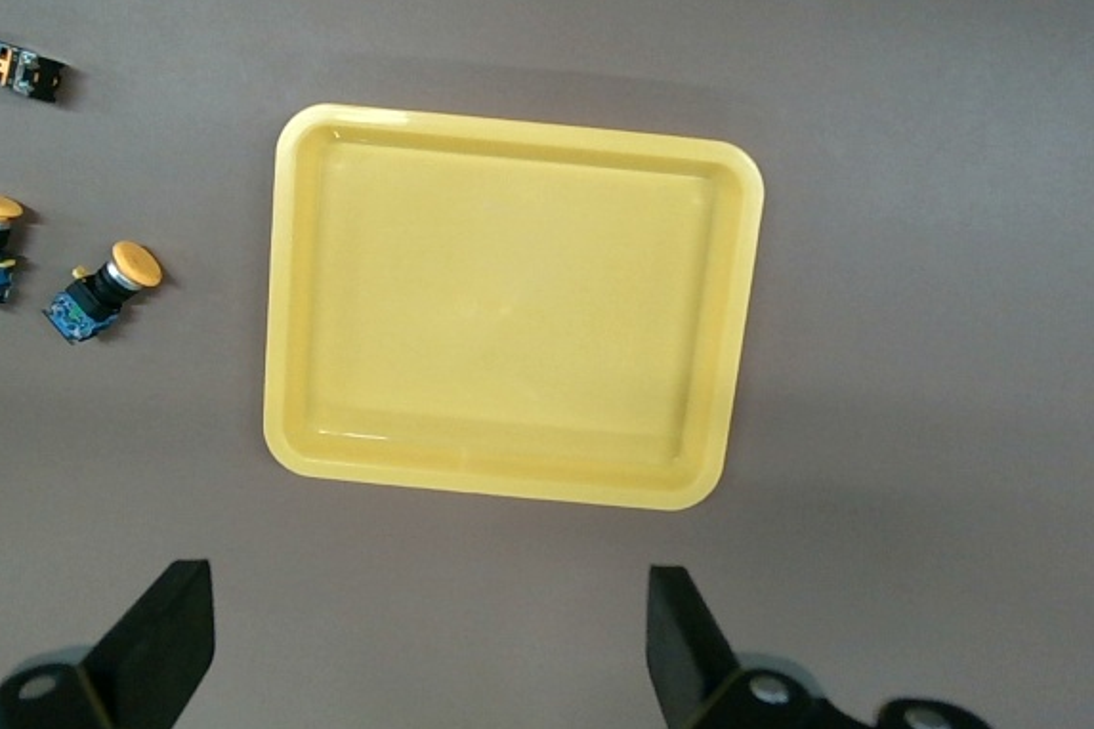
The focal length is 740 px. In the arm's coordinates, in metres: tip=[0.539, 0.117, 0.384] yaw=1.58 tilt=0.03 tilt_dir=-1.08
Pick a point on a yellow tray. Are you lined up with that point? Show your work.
Yellow tray: at (510, 300)
Where the gripper would land: (483, 324)
Error right in the picture ≈ 0.021 m
Error up in the picture ≈ 0.018 m
Picture right, in the arm's axes = (cos(yaw), sin(yaw)) = (cos(1.58), sin(1.58)) = (-0.009, 1.000)
Picture up, in the arm's axes = (-sin(yaw), cos(yaw)) = (-1.000, -0.009)
Move = error right * picture right + error up * picture up = 0.021 * (-0.009, 1.000) + 0.018 * (-1.000, -0.009) = (-0.018, 0.021) m
Goal = tip + move = (0.539, 0.117) + (-0.018, 0.021) = (0.521, 0.138) m
Length of the move = sqrt((-0.018)^2 + 0.021^2) = 0.028 m
Lined up (within 0.02 m)? 0.028 >= 0.02, so no
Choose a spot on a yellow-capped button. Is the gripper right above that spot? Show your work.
Yellow-capped button: at (136, 262)
Where the gripper would land: (483, 324)
Error right in the picture ≈ -0.245 m
Error up in the picture ≈ 0.051 m
Picture right, in the arm's axes = (cos(yaw), sin(yaw)) = (cos(1.58), sin(1.58)) = (-0.009, 1.000)
Picture up, in the arm's axes = (-sin(yaw), cos(yaw)) = (-1.000, -0.009)
Move = error right * picture right + error up * picture up = -0.245 * (-0.009, 1.000) + 0.051 * (-1.000, -0.009) = (-0.049, -0.245) m
Goal = tip + move = (0.539, 0.117) + (-0.049, -0.245) = (0.490, -0.128) m
Length of the move = sqrt((-0.049)^2 + (-0.245)^2) = 0.250 m
Lined up (within 0.02 m)? 0.250 >= 0.02, so no
